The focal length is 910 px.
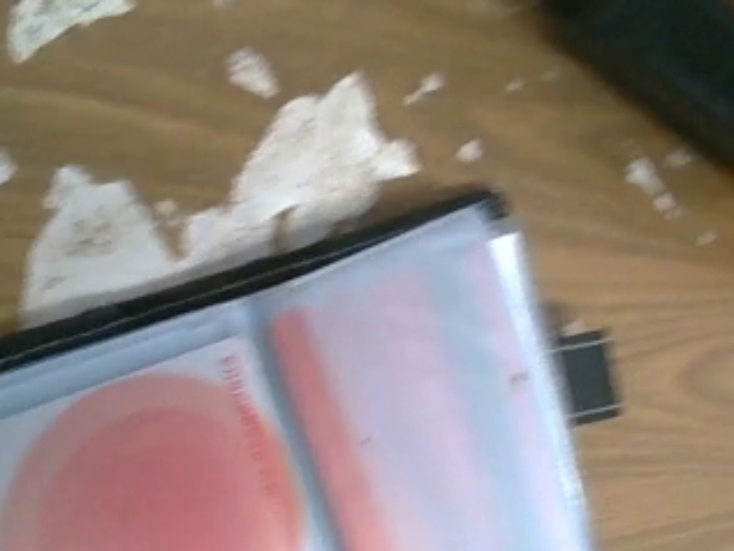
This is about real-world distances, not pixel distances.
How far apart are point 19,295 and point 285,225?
0.05 m

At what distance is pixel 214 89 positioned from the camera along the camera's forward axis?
0.18 m

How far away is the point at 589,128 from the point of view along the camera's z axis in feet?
0.82

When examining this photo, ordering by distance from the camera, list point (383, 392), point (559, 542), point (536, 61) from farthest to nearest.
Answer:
point (536, 61), point (559, 542), point (383, 392)

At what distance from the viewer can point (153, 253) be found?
0.17m

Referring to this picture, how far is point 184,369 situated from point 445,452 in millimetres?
59

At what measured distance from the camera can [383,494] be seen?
17.9cm

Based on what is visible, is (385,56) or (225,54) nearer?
(225,54)

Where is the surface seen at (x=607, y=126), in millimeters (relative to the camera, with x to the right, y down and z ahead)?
(67, -41, 255)

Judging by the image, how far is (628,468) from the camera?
244mm

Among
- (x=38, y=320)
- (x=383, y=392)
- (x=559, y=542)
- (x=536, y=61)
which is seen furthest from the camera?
(x=536, y=61)

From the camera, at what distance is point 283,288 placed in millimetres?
174

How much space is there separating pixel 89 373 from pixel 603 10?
139mm

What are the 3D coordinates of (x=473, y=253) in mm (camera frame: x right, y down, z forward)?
(23, -4, 196)

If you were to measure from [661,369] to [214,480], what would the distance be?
0.490ft

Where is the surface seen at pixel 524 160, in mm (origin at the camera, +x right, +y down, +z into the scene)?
(40, -28, 233)

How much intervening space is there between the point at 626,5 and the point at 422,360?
0.301ft

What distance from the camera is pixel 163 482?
0.505 feet

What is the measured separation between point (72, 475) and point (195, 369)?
2.8 centimetres

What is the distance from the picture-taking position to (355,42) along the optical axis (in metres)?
0.20

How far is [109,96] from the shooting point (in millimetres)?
170

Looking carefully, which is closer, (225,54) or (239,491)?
(239,491)
